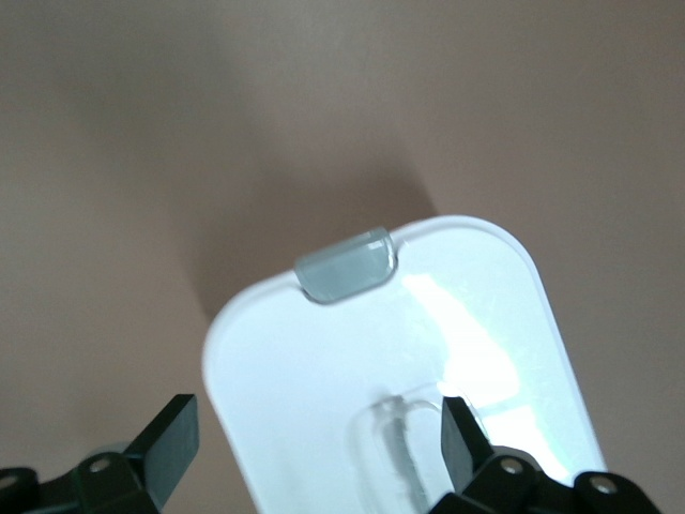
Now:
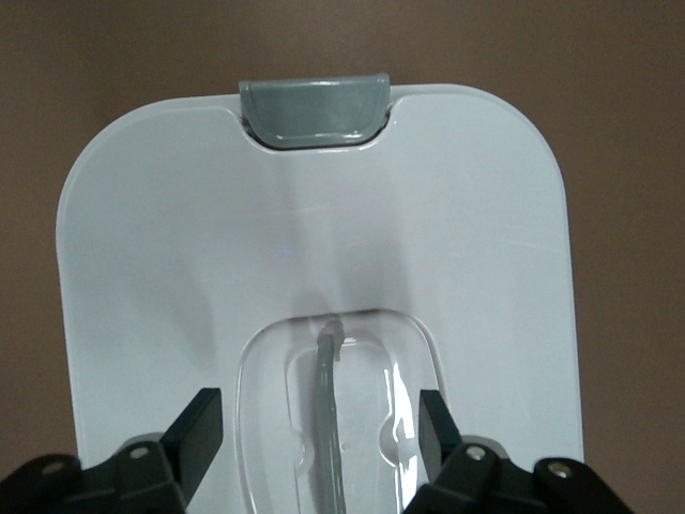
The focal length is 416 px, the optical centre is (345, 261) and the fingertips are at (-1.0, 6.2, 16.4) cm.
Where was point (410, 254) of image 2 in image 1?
[436, 344]
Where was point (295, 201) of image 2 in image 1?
[350, 332]
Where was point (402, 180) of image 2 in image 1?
[417, 298]
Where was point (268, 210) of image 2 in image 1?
[334, 343]
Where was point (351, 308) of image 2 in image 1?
[406, 389]
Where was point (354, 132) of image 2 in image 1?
[376, 278]
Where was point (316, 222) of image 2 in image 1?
[367, 342]
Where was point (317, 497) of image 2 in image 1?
[416, 510]
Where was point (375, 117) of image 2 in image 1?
[387, 264]
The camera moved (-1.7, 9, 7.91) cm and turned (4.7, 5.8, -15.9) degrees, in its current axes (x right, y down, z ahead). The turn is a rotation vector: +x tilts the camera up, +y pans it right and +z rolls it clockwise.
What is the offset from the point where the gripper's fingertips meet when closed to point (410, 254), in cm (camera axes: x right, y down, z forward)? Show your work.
Match in image 1: (436, 344)
Lens distortion: small
With the camera's turn undone = (436, 344) rotated by (-4.7, -5.8, 15.9) degrees = (364, 395)
Parallax in y = 395 - 254 = 141 px
Pixels from centre = 395 - 261 = 134 px
Depth = (focal length * move down - pixels from centre * move ahead) / parallax = (416 * 9 - 134 * 7.91) / 141 = (3744 - 1059.94) / 141 = 2684.06 / 141 = 19.0 cm
Right of the camera = (x - centre x) * depth / focal length = (410 - 345) * 19.0 / 416 = 3.0 cm
Down from the camera = (y - centre y) * depth / focal length = (254 - 261) * 19.0 / 416 = -0.3 cm
From the fingertips = (right, down, depth) - fingertips = (3.0, -0.3, 19.0) - (-1.0, 6.2, 16.4) = (4.0, -6.5, 2.6) cm
Between the fingers? no
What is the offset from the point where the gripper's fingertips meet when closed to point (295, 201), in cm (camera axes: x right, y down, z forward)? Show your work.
Match in image 1: (350, 332)
Lens distortion: small
With the camera's turn undone = (350, 332) rotated by (-4.7, -5.8, 15.9) degrees = (283, 361)
Parallax in y = 361 - 201 = 160 px
Pixels from centre = 361 - 261 = 100 px
Depth = (focal length * move down - pixels from centre * move ahead) / parallax = (416 * 9 - 100 * 7.91) / 160 = (3744 - 791) / 160 = 2953 / 160 = 18.5 cm
Right of the camera = (x - centre x) * depth / focal length = (295 - 345) * 18.5 / 416 = -2.2 cm
Down from the camera = (y - centre y) * depth / focal length = (201 - 261) * 18.5 / 416 = -2.7 cm
From the fingertips = (right, down, depth) - fingertips = (-2.2, -2.7, 18.5) - (-1.0, 6.2, 16.4) = (-1.2, -8.9, 2.1) cm
Between the fingers? no
